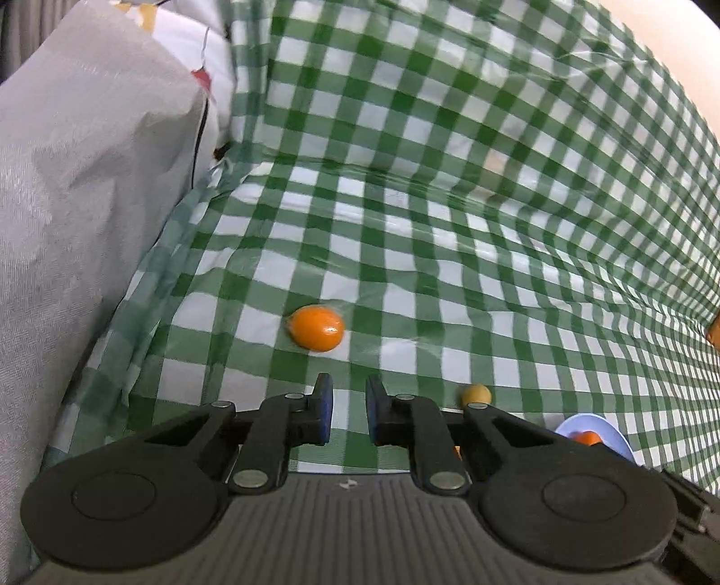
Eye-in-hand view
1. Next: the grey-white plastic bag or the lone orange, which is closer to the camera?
the grey-white plastic bag
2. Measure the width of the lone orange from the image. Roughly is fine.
45 mm
